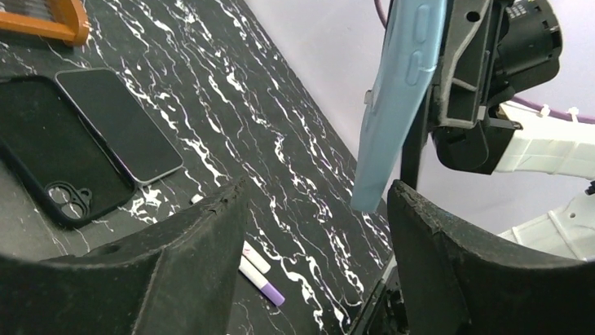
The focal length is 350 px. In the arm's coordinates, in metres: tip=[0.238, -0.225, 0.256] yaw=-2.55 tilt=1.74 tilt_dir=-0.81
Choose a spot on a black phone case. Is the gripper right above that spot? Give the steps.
Black phone case: pixel (54, 152)
Spot straight below the gripper: (317, 184)
Gap right in the image ≈ -0.103 m
Gap up in the image ≈ 0.138 m
Image right, in the arm's axes = (cos(yaw), sin(yaw)) = (cos(-2.55), sin(-2.55)) = (-0.830, -0.558)
Image up, in the arm's axes = (-sin(yaw), cos(yaw)) = (0.558, -0.830)
Move = gap right × image right + gap up × image up = -0.103 × (-0.830, -0.558) + 0.138 × (0.558, -0.830) = (0.162, -0.057) m
New position = tip + move = (0.238, -0.225) + (0.162, -0.057) = (0.400, -0.282) m
Length of the move = √(0.162² + (-0.057)²) = 0.172 m
Lined up (within 0.02 m)? 0.172 ≥ 0.02, so no
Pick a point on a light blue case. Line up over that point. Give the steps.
Light blue case: pixel (419, 5)
Spot straight below the gripper: (317, 184)
Gap right in the image ≈ -0.035 m, ignoring height (the point only appears right of the landing spot because of the viewpoint)
Gap up in the image ≈ -0.009 m, ignoring height (the point only appears above the landing spot because of the viewpoint)
Image right, in the arm's axes = (cos(yaw), sin(yaw)) = (cos(-2.55), sin(-2.55)) = (-0.830, -0.558)
Image up, in the arm's axes = (-sin(yaw), cos(yaw)) = (0.558, -0.830)
Move = gap right × image right + gap up × image up = -0.035 × (-0.830, -0.558) + (-0.009) × (0.558, -0.830) = (0.024, 0.027) m
New position = tip + move = (0.238, -0.225) + (0.024, 0.027) = (0.262, -0.198) m
Length of the move = √(0.024² + 0.027²) = 0.036 m
Lined up before the move (within 0.02 m)? 0.036 ≥ 0.02, so no
